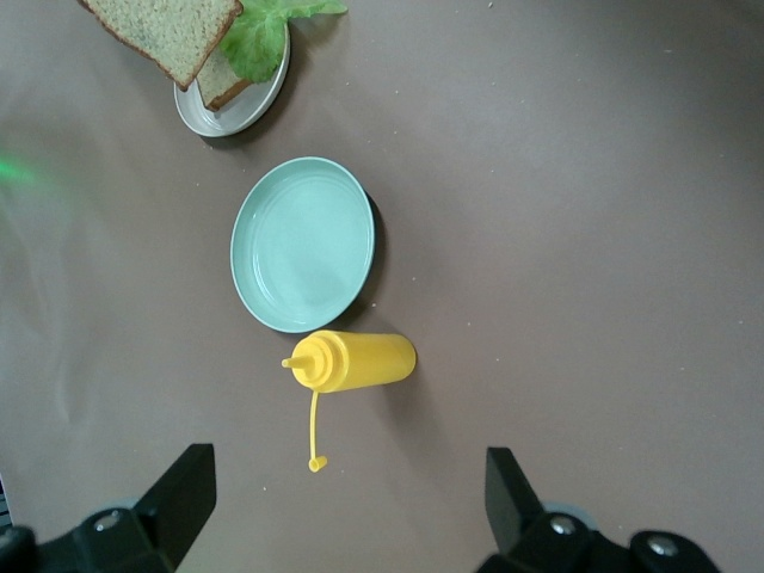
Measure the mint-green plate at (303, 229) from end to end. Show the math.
True size ~ 19.8 cm
Endpoints: (302, 158), (302, 331)
Size in pixels = 331 - 158 = 173 px
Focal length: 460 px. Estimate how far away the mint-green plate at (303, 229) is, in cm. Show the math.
Distance = focal length * true size / size in pixels = 460 * 19.8 / 173 = 52.6 cm
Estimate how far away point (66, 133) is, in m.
0.803
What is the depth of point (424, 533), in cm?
44.4
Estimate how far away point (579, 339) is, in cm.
40.0
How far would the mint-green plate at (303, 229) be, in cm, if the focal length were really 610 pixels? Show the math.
Distance = focal length * true size / size in pixels = 610 * 19.8 / 173 = 69.8 cm
